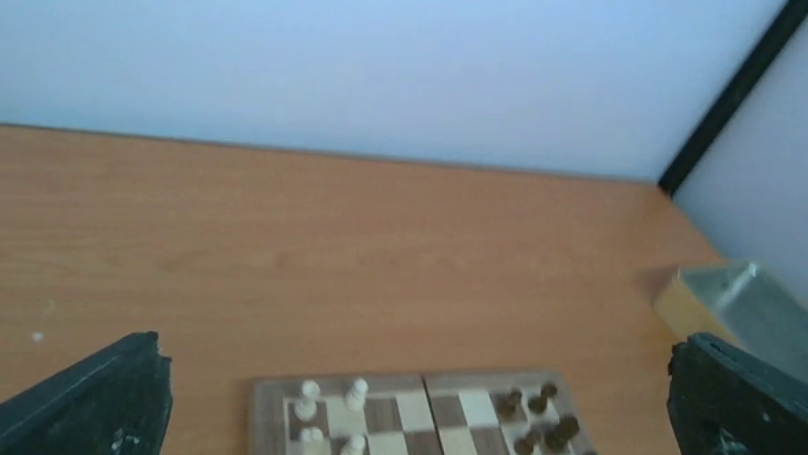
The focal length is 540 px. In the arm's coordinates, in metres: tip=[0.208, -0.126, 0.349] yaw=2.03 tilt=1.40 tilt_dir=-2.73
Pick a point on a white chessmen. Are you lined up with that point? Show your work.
White chessmen: at (355, 399)
Going straight down, the gripper lands: below the image
Gap right in the image ≈ 0.040 m
Gap up in the image ≈ 0.188 m
Image right, in the arm's axes = (cos(yaw), sin(yaw)) = (cos(2.03), sin(2.03)) = (-0.443, 0.896)
Image up, in the arm's axes = (-sin(yaw), cos(yaw)) = (-0.896, -0.443)
Move = gap right × image right + gap up × image up = 0.040 × (-0.443, 0.896) + 0.188 × (-0.896, -0.443) = (-0.186, -0.047) m
New position = tip + move = (0.208, -0.126) + (-0.186, -0.047) = (0.022, -0.173) m
Length of the move = √((-0.186)² + (-0.047)²) = 0.192 m
Lined up (within 0.02 m)? 0.192 ≥ 0.02, so no
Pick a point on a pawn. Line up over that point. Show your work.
Pawn: at (355, 447)
Going straight down, the gripper lands: below the image
Gap right in the image ≈ 0.041 m
Gap up in the image ≈ 0.142 m
Image right, in the arm's axes = (cos(yaw), sin(yaw)) = (cos(2.03), sin(2.03)) = (-0.443, 0.896)
Image up, in the arm's axes = (-sin(yaw), cos(yaw)) = (-0.896, -0.443)
Move = gap right × image right + gap up × image up = 0.041 × (-0.443, 0.896) + 0.142 × (-0.896, -0.443) = (-0.145, -0.026) m
New position = tip + move = (0.208, -0.126) + (-0.145, -0.026) = (0.063, -0.152) m
Length of the move = √((-0.145)² + (-0.026)²) = 0.147 m
Already lined up (within 0.02 m)? 0.147 ≥ 0.02, so no
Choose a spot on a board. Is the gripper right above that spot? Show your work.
Board: at (440, 440)
Going straight down, the gripper lands: below the image
Gap right in the image ≈ 0.115 m
Gap up in the image ≈ 0.173 m
Image right, in the arm's axes = (cos(yaw), sin(yaw)) = (cos(2.03), sin(2.03)) = (-0.443, 0.896)
Image up, in the arm's axes = (-sin(yaw), cos(yaw)) = (-0.896, -0.443)
Move = gap right × image right + gap up × image up = 0.115 × (-0.443, 0.896) + 0.173 × (-0.896, -0.443) = (-0.206, 0.026) m
New position = tip + move = (0.208, -0.126) + (-0.206, 0.026) = (0.002, -0.100) m
Length of the move = √((-0.206)² + 0.026²) = 0.208 m
Lined up (within 0.02 m)? 0.208 ≥ 0.02, so no
